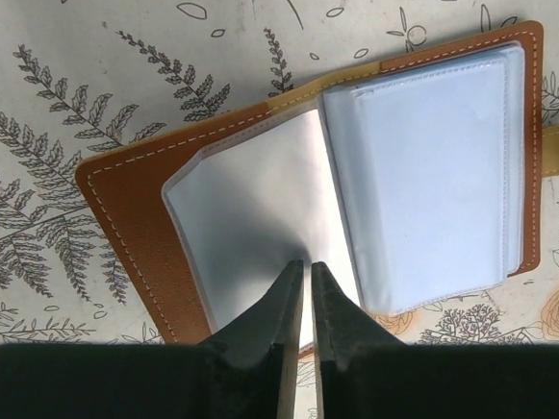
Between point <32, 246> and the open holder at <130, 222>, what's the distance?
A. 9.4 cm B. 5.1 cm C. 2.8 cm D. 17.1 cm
B. 5.1 cm
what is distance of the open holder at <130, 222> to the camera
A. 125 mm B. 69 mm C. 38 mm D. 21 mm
A. 125 mm
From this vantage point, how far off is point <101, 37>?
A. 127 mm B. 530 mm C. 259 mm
A. 127 mm
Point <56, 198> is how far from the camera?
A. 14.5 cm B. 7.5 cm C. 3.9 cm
A. 14.5 cm
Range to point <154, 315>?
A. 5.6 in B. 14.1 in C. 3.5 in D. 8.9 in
A. 5.6 in
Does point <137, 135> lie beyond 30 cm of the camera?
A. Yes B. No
B. No
